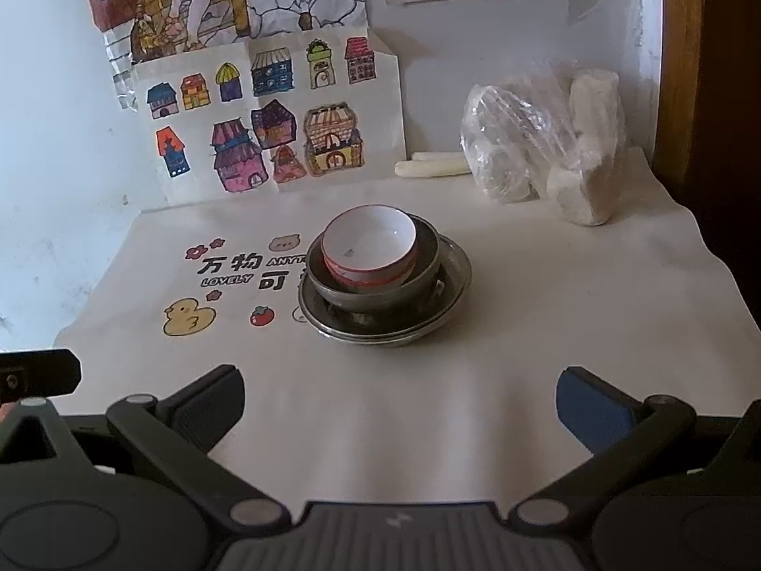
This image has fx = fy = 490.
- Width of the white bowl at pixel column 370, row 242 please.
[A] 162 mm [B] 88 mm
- B
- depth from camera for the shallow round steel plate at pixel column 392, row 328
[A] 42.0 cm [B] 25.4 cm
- A
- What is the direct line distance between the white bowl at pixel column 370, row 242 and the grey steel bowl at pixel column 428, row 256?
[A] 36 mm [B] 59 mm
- B
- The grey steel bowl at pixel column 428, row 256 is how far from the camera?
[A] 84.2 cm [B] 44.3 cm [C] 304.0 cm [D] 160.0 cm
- B
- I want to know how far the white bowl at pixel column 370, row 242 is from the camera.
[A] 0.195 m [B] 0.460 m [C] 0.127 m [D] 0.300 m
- B
